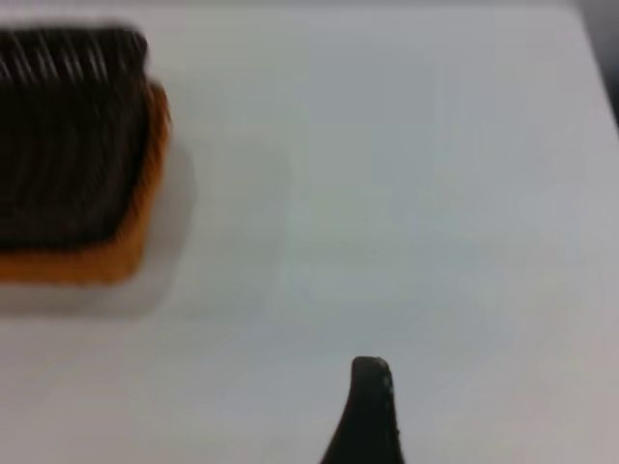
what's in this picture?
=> a blurry view of a pale tabletop with a dark and orange-brown basket-like thing at the upper left and a black gripper tip poking in at the bottom.
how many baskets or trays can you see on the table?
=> there's just one.
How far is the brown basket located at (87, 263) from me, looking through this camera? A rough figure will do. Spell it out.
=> forty-seven centimetres
